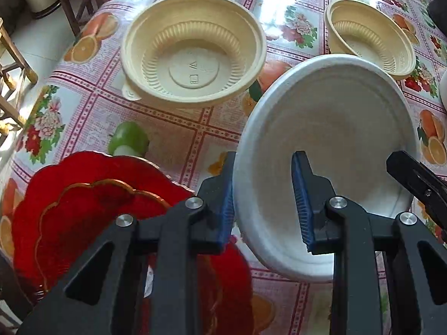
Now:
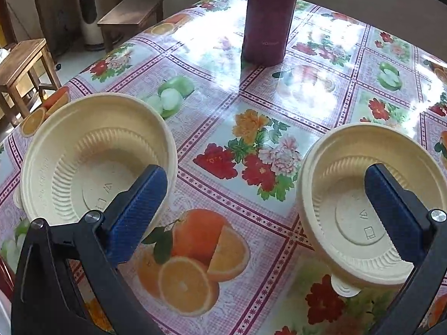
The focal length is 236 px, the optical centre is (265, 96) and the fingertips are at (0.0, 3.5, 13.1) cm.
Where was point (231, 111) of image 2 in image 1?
[255, 1]
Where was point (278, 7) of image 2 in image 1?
out of view
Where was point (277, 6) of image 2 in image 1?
out of view
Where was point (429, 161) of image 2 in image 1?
[392, 23]
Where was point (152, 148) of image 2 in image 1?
[223, 28]
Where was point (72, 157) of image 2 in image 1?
[151, 52]
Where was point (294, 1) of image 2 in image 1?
out of view
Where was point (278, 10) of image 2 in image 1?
out of view
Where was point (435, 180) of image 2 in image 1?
[399, 36]
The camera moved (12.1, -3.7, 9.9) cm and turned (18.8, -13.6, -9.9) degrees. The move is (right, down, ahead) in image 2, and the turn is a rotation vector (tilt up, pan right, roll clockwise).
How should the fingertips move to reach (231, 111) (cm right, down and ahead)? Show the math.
Match in image 1: (255, 1)
Lens distortion: small
Without the rotation = (255, 1) rotated by (-18.8, 13.6, 9.9) degrees = (320, 86)
Disparity in x = 320 - 231 = 89 px
Pixels from centre = 320 - 265 = 55 px
Depth = (focal length × move right - pixels from centre × move ahead) / disparity = (236 × 12.1 - 55 × 9.9) / 89 = (2855.6 - 544.5) / 89 = 2311.1 / 89 = 26.0 cm
Right of the camera = (x - centre x) × depth / focal length = (231 - 265) × 26.0 / 236 = -3.7 cm
Down from the camera = (y - centre y) × depth / focal length = (111 - 96) × 26.0 / 236 = 1.7 cm
Offset = (right, down, depth) - fingertips = (-3.7, 1.7, 26.0) - (0.0, 3.5, 13.1) = (-3.7, -1.8, 12.9) cm
Would closing now pinch that exact spot? no
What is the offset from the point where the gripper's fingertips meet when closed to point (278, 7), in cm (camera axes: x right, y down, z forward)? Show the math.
Match in image 1: out of view, so can't triangulate
Estimated depth ≈ 27.4 cm
Right of the camera ≈ 1.7 cm
Down from the camera ≈ -10.9 cm
Offset = (right, down, depth) - fingertips = (1.7, -10.9, 27.4) - (0.0, 3.5, 13.1) = (1.7, -14.4, 14.3) cm
Would closing now pinch that exact spot? no
